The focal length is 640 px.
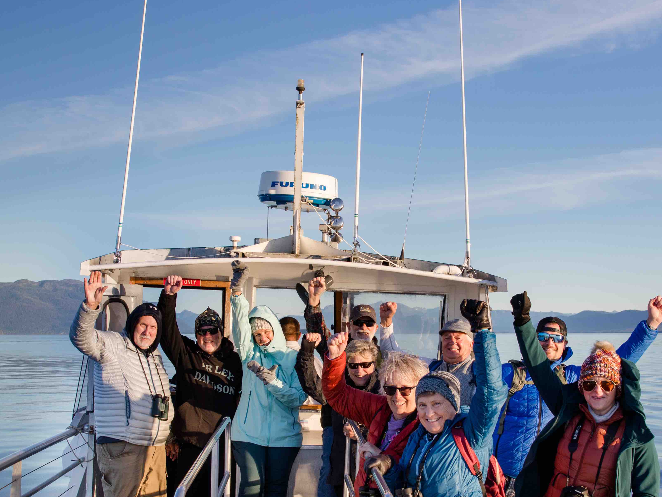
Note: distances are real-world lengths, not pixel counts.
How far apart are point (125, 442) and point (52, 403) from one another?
80.1ft

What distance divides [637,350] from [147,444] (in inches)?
112

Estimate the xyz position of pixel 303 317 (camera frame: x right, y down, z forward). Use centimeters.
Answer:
(-22, 56, 513)

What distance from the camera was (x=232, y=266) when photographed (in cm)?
533

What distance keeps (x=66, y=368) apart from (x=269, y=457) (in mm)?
45237

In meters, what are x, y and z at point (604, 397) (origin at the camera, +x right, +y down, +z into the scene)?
(1.07, 0.59, 2.47)

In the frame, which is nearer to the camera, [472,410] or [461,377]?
[472,410]

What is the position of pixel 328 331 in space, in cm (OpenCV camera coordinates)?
(-1, 56, 421)

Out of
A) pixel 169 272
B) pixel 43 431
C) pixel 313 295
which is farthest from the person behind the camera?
pixel 43 431

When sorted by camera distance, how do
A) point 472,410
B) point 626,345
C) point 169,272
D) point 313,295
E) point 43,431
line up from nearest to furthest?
1. point 472,410
2. point 626,345
3. point 313,295
4. point 169,272
5. point 43,431

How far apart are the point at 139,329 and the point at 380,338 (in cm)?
213

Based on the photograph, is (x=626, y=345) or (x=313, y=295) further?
(x=313, y=295)

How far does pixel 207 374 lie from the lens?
426 cm

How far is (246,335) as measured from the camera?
14.0ft

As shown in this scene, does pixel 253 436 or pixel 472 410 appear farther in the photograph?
pixel 253 436

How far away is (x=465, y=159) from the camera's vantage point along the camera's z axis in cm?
715

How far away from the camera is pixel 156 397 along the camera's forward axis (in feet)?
13.0

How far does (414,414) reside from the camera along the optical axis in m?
2.87

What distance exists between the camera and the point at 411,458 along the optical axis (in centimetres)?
263

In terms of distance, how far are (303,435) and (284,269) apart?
150 cm

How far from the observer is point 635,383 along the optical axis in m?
2.45

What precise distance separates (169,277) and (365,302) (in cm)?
283

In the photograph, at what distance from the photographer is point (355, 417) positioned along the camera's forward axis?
3.37 m
